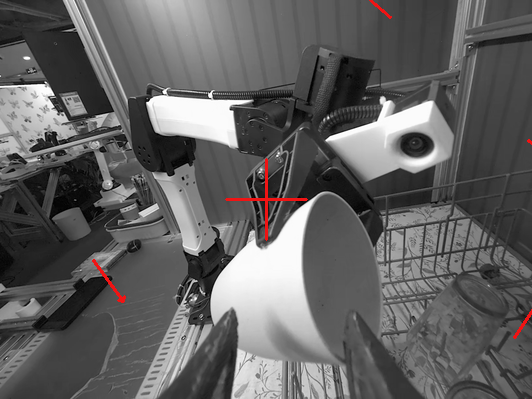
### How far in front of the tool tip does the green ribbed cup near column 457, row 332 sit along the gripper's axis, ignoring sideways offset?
121 mm

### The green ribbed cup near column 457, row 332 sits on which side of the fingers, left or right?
right

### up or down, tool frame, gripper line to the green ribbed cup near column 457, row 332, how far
195 mm down

